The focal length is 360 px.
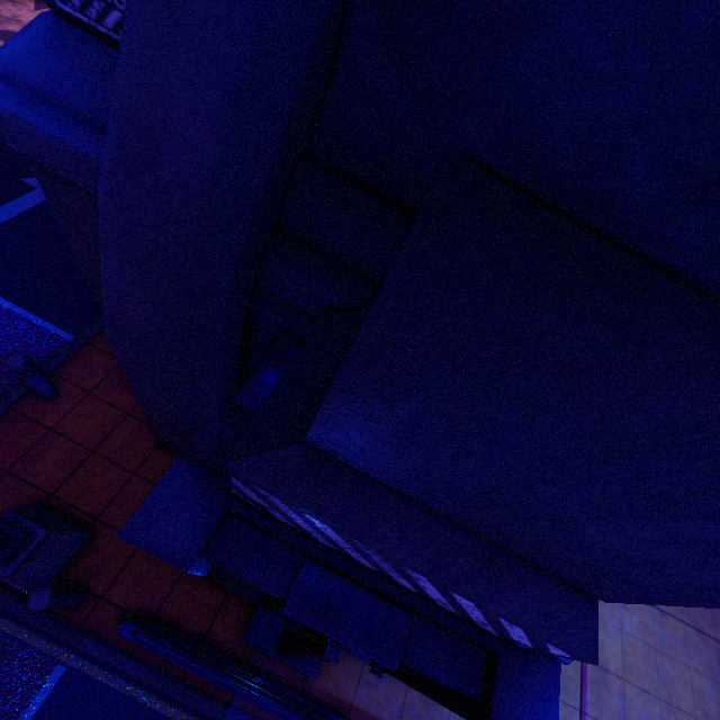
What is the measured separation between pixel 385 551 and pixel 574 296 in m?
2.20

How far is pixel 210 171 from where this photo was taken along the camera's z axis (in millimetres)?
2293

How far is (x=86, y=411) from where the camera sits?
18.5ft

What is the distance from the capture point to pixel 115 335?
10.4 ft

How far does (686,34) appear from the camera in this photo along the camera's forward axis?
14.4 inches

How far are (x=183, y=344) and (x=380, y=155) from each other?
224 cm

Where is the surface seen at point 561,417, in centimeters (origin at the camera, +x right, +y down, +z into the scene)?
(66, 19, 117)

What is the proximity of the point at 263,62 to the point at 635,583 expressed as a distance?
3520 millimetres

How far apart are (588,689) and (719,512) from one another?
7.03 metres

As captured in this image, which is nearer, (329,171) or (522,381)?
(522,381)

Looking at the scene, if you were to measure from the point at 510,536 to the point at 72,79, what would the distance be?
4.94 m

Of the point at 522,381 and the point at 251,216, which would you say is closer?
the point at 522,381

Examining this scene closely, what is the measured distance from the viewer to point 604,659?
6.07 m

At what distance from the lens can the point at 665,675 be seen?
6.23 m

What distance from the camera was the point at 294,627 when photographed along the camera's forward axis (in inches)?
119

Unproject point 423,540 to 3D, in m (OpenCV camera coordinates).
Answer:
(0.42, 1.19, 2.37)

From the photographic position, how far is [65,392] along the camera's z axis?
5703mm

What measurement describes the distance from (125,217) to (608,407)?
3.00 metres

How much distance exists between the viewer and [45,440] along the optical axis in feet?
17.4

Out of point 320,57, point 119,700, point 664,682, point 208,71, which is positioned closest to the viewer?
point 208,71

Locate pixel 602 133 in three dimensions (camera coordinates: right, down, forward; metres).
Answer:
(0.34, -0.32, 0.51)

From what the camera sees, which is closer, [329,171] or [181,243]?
[181,243]

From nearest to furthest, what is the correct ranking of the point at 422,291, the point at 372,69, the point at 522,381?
the point at 422,291 → the point at 522,381 → the point at 372,69
